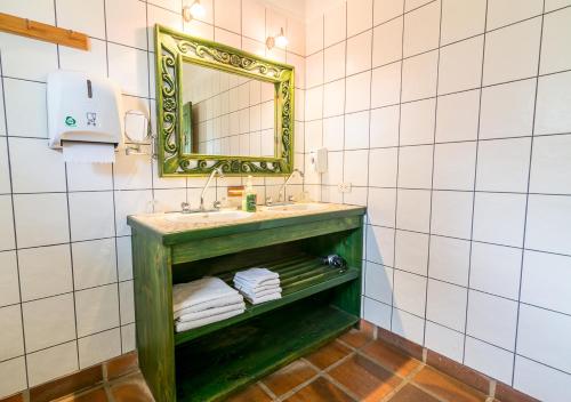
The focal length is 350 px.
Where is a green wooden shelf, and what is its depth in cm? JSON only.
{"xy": [291, 283], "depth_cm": 202.1}
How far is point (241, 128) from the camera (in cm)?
226.1
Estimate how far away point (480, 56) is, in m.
1.681
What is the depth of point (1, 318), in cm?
155.4
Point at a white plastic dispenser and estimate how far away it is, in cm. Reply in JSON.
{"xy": [83, 117], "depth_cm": 152.8}
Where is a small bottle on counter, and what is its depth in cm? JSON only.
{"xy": [249, 197], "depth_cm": 201.6}
